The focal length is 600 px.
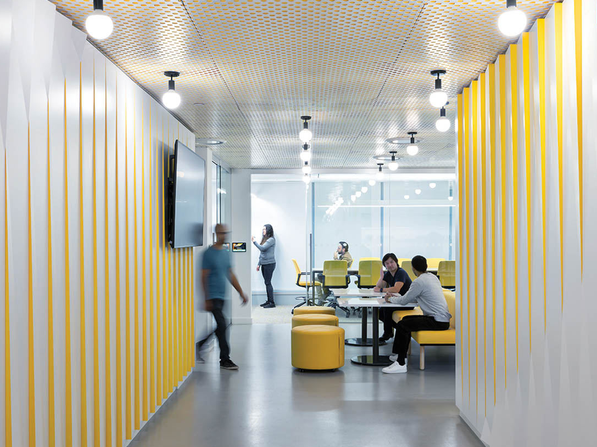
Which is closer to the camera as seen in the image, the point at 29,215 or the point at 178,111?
the point at 29,215

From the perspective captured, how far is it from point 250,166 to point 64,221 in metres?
8.16

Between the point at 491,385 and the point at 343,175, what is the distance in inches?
338

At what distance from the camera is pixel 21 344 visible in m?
3.04

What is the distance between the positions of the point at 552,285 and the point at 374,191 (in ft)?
31.5

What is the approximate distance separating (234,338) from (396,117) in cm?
472

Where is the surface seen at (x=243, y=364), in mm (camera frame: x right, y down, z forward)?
(-710, 1826, 7764)

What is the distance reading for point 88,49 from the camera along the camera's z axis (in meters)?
4.00

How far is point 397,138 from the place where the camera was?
8576mm

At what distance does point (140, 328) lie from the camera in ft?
17.2

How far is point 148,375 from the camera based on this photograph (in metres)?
5.39

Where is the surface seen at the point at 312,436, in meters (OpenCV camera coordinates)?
(0.12, 1.76, 4.92)

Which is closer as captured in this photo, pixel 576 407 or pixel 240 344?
pixel 576 407

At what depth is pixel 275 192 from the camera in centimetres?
1498

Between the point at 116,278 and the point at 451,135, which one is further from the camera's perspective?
the point at 451,135

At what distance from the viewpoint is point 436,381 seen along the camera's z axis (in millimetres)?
6935

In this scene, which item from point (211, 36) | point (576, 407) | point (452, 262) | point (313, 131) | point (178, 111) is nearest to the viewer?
point (576, 407)

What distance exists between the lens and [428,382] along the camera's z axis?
690cm

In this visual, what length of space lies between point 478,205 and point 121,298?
306cm

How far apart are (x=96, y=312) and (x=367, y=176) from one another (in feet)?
30.3

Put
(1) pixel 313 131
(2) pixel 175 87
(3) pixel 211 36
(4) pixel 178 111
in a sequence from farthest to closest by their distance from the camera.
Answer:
(1) pixel 313 131
(4) pixel 178 111
(2) pixel 175 87
(3) pixel 211 36

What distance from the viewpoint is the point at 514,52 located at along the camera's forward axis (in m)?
4.14

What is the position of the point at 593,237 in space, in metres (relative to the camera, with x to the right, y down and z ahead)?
(1.43, 0.07, 2.93)
